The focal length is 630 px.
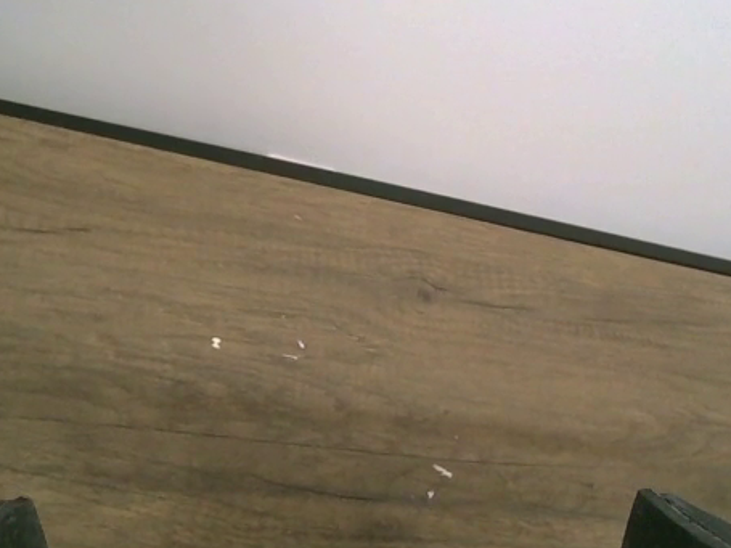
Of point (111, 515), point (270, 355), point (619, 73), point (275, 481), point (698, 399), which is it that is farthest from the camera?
point (698, 399)

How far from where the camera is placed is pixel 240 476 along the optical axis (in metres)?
0.390

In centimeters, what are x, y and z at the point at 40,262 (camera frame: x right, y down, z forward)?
(-22.2, -0.8, 41.8)

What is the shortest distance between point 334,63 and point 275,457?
0.963ft

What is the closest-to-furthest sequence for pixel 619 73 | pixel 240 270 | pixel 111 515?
pixel 111 515, pixel 240 270, pixel 619 73

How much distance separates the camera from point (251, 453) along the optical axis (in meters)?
0.400

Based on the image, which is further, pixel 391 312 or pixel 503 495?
pixel 391 312

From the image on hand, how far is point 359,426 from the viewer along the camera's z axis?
17.22 inches

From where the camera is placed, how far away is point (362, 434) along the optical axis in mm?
435

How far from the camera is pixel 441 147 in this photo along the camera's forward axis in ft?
1.854

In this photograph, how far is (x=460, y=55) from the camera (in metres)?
0.485

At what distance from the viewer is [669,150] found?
57.8 centimetres

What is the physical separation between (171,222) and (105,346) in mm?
113

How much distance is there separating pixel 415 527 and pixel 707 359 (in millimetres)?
351

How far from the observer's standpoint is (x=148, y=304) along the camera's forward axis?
1.410ft

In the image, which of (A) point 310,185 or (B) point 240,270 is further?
(A) point 310,185

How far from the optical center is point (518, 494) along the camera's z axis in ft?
1.484

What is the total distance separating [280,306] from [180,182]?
0.426 feet

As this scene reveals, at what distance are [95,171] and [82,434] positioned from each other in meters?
0.208

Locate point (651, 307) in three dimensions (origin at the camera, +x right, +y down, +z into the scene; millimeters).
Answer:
(270, 32, 608)

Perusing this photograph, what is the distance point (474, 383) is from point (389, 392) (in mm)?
74

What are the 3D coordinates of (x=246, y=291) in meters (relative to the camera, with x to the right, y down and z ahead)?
(-0.089, 0.013, 0.463)

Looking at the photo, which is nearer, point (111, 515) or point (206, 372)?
point (111, 515)
